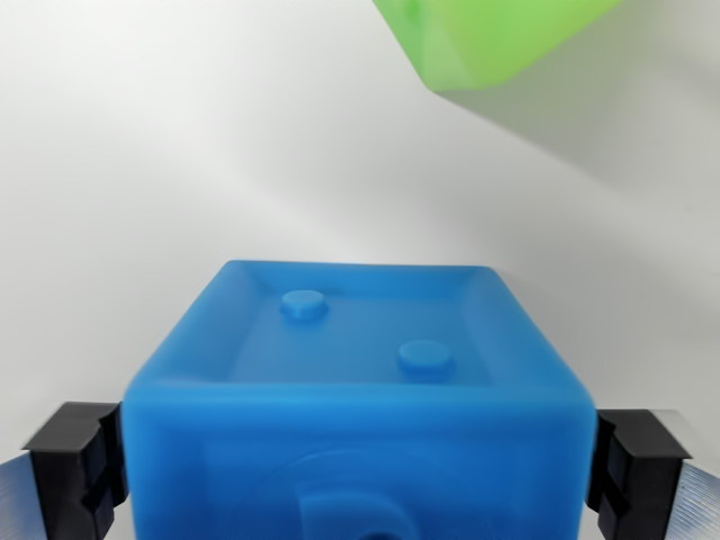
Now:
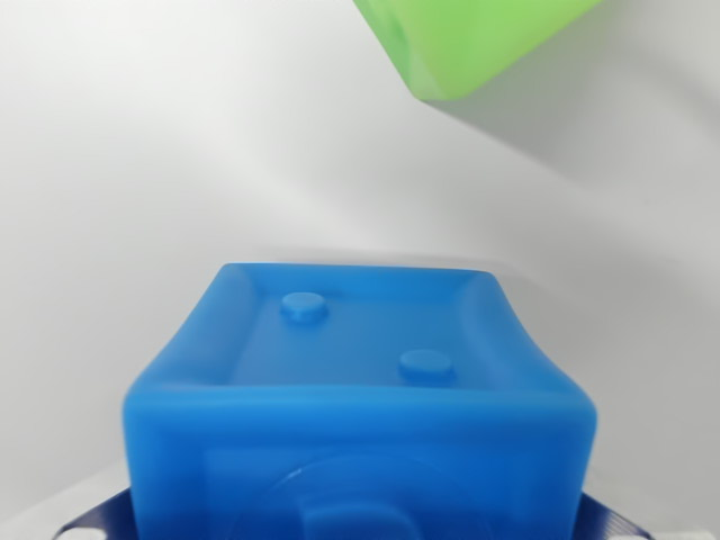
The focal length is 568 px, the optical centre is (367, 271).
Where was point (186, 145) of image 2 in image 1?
[167, 142]
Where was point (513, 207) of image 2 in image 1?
[539, 214]
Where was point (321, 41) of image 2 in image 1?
[321, 23]
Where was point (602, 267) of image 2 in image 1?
[638, 281]
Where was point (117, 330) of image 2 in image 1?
[92, 350]
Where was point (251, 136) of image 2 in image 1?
[242, 132]
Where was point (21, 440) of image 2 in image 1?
out of view
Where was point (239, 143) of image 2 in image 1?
[228, 140]
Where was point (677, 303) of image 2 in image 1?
out of view
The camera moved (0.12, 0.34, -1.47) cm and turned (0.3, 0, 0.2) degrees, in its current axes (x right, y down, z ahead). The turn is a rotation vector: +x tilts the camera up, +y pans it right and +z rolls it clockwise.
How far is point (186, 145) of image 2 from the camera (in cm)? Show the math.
Match in image 1: (167, 142)
Lens distortion: small
With the camera's turn undone = (167, 142) rotated by (-0.3, 0, -0.2) degrees = (167, 146)
Disparity in x = 167 - 186 = -19 px
Pixels from centre = 167 - 367 = -200 px
Depth = (focal length * move right - pixels from centre * move ahead) / disparity = (568 * 0.12 - (-200) * (-1.47)) / (-19) = (68.16 - 294) / (-19) = -225.84 / (-19) = 11.9 cm
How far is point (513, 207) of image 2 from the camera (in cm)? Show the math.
Match in image 1: (539, 214)
Lens distortion: small
With the camera's turn undone = (539, 214) rotated by (-0.3, 0, -0.2) degrees = (539, 216)
Disparity in x = 539 - 513 = 26 px
Pixels from centre = 539 - 367 = 172 px
Depth = (focal length * move right - pixels from centre * move ahead) / disparity = (568 * 0.12 - 172 * (-1.47)) / 26 = (68.16 - (-252.84)) / 26 = 321 / 26 = 12.3 cm
